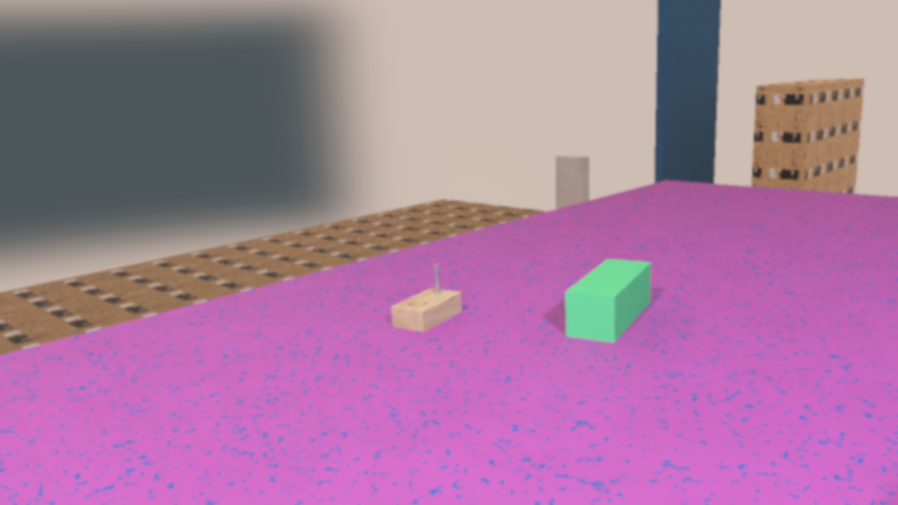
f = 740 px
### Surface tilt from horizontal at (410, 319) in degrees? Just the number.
90

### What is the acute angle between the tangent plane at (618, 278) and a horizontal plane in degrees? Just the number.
0

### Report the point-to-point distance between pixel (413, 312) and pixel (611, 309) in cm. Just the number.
18

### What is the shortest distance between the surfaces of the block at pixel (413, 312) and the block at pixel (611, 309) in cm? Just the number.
12

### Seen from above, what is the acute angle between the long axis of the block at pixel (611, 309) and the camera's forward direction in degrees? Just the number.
29

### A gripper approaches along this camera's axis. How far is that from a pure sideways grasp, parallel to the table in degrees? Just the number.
13

